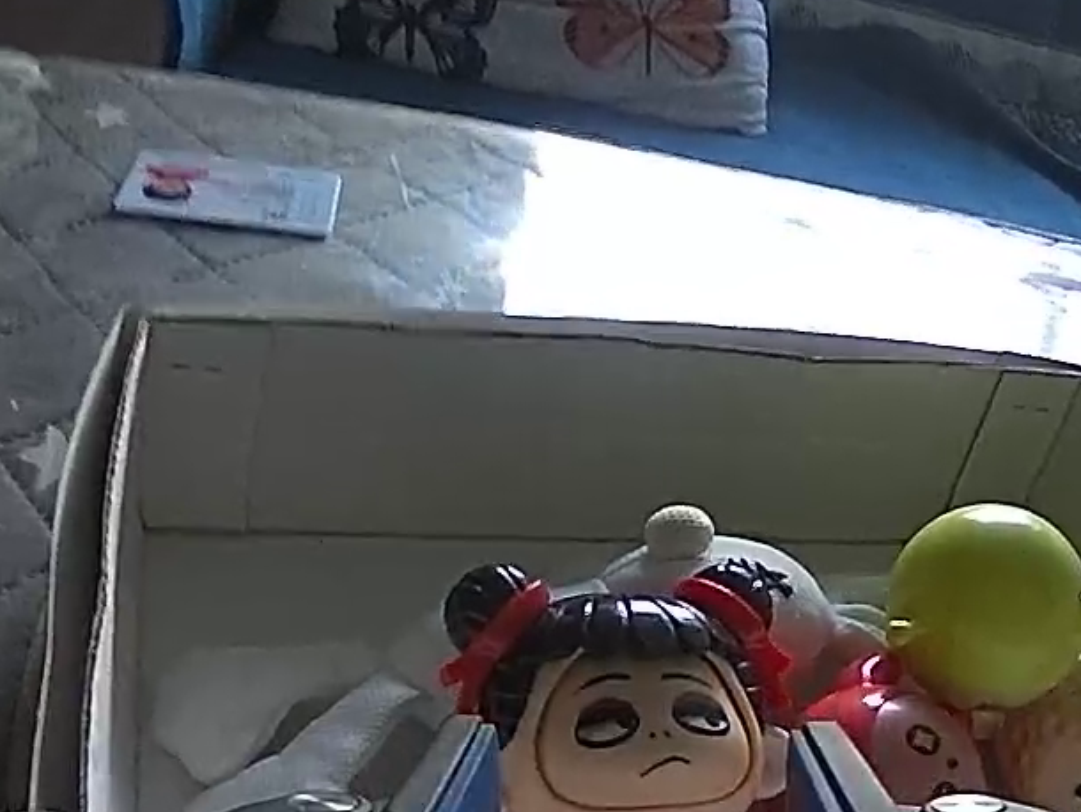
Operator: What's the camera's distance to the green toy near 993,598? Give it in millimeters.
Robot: Its depth is about 288 mm.
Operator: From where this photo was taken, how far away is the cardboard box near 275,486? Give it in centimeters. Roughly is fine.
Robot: Somewhere near 34 cm.
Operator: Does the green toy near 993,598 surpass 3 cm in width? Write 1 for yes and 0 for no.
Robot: 1
